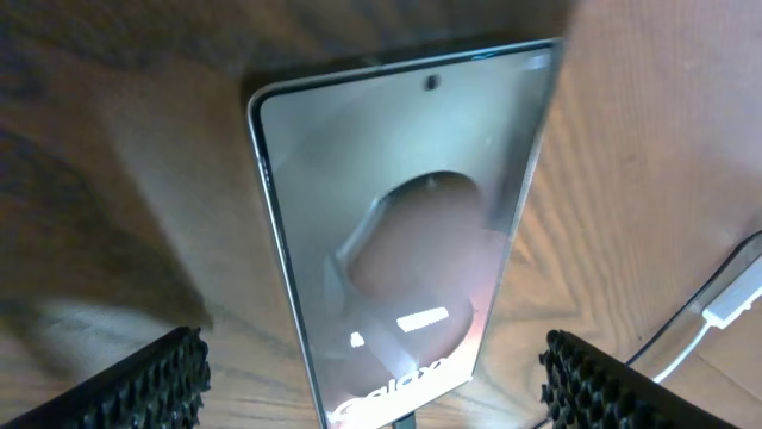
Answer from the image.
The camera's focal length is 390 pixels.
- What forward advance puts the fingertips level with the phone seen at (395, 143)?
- ~1.6 cm
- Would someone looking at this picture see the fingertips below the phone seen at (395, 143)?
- yes
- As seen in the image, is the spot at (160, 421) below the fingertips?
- yes
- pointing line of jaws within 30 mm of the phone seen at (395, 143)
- no
